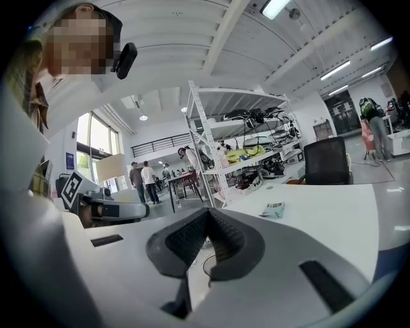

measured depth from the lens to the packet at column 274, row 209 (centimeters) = 42.4
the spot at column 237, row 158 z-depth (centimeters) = 107.5
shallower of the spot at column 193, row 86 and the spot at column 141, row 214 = spot at column 141, row 214
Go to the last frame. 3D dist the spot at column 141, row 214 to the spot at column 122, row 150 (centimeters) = 684.0
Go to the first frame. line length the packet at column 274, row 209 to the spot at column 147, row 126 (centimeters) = 809.2
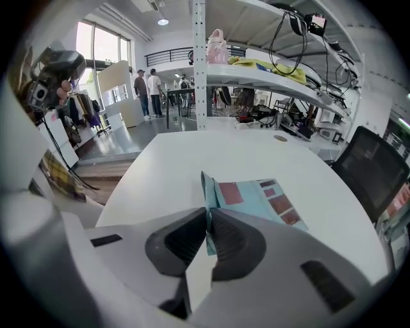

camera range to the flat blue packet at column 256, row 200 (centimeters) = 13.6
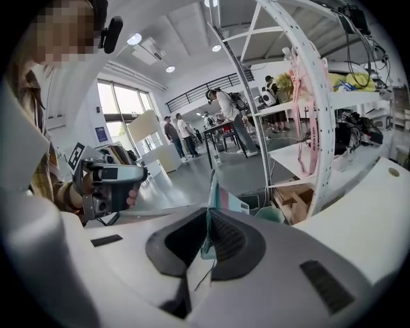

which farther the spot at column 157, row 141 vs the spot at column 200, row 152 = spot at column 200, row 152
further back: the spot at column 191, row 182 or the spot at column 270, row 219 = spot at column 191, row 182
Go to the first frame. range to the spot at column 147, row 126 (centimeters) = 625.1
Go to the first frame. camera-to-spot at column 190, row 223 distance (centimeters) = 7.0
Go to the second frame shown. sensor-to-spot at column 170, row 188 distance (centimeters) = 16.7
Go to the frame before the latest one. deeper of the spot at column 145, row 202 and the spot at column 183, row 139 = spot at column 183, row 139
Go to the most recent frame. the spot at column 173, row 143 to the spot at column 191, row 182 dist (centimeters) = 208.1
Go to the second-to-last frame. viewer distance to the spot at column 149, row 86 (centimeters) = 232.2
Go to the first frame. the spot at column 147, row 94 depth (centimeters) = 391.7
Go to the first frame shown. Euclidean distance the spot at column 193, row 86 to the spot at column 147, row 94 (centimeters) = 501.9
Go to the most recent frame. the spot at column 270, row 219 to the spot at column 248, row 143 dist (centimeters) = 131.5
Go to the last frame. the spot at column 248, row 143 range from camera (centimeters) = 169.5
